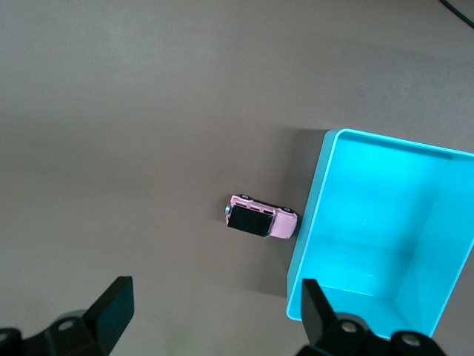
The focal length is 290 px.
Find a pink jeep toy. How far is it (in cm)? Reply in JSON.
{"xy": [249, 215], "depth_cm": 46.2}
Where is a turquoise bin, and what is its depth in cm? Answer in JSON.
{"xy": [386, 237], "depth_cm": 50.5}
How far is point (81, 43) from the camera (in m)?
0.461
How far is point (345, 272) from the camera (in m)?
0.528
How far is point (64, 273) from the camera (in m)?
0.570
